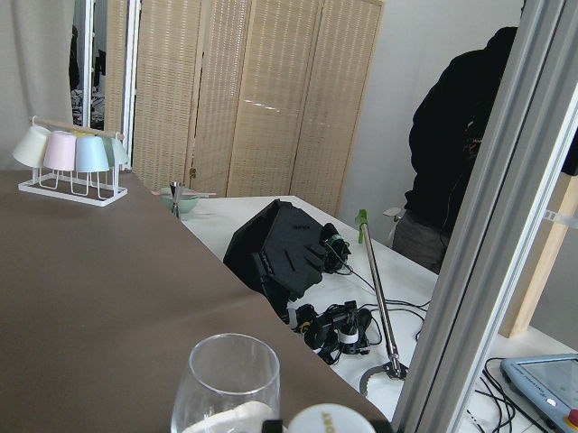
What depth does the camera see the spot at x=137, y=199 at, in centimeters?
~112.6 centimetres
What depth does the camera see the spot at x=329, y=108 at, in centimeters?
~244.6 centimetres
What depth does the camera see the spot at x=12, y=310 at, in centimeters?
~60.7 centimetres
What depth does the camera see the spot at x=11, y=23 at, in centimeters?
~152.5 centimetres
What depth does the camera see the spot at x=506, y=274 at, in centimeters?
~37.3 centimetres
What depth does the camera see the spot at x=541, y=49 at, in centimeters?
~34.0 centimetres
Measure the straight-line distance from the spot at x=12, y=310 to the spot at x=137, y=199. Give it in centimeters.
~55.0 centimetres
